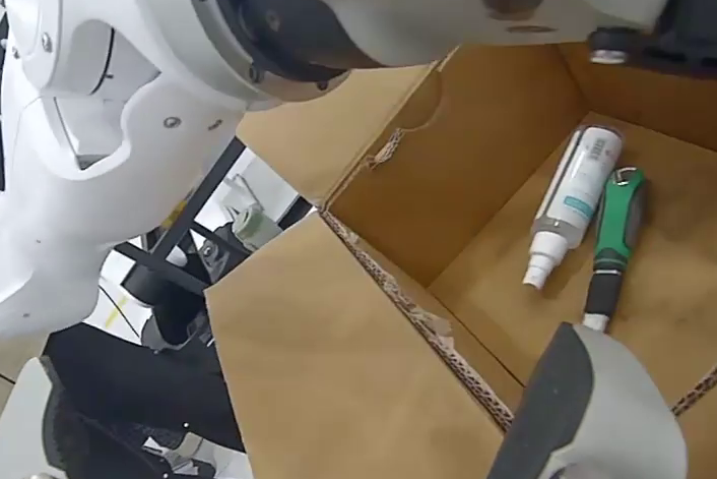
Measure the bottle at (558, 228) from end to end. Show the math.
True span ~ 13.8 cm
Edges: (533, 285), (603, 127)
Span in pixels = sqrt((603 - 533)**2 + (285 - 127)**2) = 173 px
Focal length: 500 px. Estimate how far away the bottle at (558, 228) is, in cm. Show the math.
Distance = focal length * true span / span in pixels = 500 * 13.8 / 173 = 39.9 cm
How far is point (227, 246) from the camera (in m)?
1.292
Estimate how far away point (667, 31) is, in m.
0.100
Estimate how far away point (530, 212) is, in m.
0.450
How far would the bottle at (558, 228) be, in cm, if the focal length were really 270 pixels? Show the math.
Distance = focal length * true span / span in pixels = 270 * 13.8 / 173 = 21.5 cm
